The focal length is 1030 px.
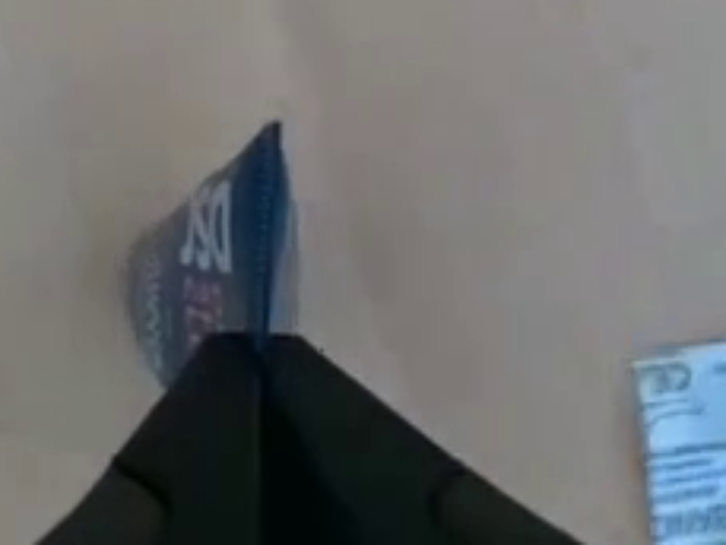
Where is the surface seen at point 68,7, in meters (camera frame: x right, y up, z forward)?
(-0.056, 0.050, 0.186)

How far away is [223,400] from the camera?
88mm

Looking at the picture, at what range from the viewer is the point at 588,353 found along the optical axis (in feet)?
0.714

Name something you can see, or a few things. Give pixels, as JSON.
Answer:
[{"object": "small dark tube", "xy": [217, 264]}]

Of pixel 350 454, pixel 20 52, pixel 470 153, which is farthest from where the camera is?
pixel 470 153

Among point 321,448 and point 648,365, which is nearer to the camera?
point 321,448

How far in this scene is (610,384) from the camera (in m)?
0.219

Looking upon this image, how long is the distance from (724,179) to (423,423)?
0.076 metres

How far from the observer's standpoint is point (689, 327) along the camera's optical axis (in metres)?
0.222

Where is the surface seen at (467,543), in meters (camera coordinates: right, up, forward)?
(0.006, -0.017, 0.068)

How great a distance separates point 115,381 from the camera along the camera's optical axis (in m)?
0.197

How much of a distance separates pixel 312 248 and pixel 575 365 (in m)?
0.058

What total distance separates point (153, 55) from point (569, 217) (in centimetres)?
8.7

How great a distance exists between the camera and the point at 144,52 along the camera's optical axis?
191mm

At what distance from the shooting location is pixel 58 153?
0.189m

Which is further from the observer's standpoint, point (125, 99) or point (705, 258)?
point (705, 258)

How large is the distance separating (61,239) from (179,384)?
0.110 meters

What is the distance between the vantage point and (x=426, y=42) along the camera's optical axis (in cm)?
20.3
